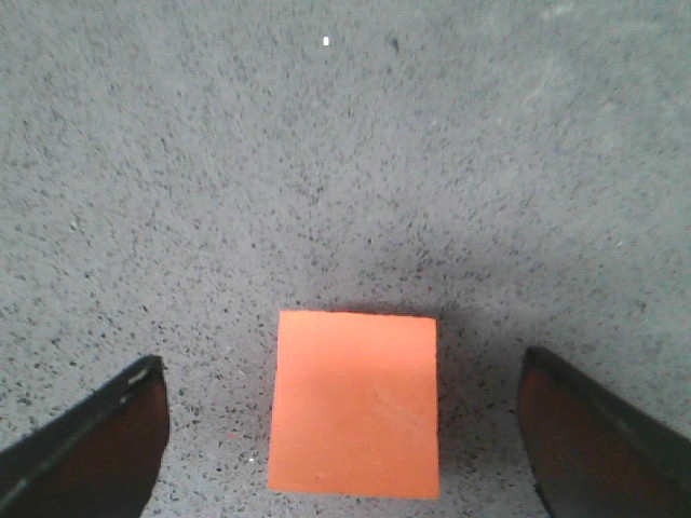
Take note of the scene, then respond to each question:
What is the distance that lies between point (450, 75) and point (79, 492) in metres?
0.30

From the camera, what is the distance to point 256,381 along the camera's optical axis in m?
0.25

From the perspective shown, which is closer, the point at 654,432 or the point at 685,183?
the point at 654,432

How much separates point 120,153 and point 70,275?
0.07 meters

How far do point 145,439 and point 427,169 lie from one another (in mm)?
227

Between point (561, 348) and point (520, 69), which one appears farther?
point (520, 69)

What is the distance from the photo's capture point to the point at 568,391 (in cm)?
9.4

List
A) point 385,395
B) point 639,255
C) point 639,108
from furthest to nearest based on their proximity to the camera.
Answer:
point 639,108, point 639,255, point 385,395

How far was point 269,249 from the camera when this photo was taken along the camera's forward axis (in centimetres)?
27.3

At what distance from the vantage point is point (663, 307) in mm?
274

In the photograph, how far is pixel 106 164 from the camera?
0.932 ft

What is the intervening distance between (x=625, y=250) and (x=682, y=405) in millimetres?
80

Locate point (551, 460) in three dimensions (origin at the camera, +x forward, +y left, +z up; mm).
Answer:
(102, -40, -41)

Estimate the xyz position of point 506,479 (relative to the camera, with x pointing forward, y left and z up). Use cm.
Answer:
(24.1, -7.4, -10.5)

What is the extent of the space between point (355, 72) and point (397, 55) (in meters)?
0.03

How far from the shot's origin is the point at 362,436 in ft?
0.61

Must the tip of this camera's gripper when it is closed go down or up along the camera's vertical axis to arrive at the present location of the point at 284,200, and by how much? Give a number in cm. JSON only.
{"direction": "up", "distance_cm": 5.7}

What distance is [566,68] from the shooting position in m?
0.33

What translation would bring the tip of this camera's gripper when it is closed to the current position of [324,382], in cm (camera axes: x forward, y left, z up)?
(7.4, 0.9, -1.7)

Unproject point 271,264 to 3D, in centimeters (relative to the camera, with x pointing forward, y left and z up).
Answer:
(27.0, 3.6, -0.9)

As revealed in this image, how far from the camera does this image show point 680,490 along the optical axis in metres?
0.07

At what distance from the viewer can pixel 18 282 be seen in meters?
0.26

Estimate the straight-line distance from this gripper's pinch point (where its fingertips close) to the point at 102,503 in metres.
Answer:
0.05

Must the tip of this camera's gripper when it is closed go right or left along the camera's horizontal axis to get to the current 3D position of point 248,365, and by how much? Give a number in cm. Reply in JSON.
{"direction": "left", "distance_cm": 4.7}

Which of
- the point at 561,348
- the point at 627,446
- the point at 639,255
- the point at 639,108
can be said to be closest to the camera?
the point at 627,446

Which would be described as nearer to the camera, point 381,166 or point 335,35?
point 381,166

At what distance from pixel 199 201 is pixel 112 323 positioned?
0.07 m
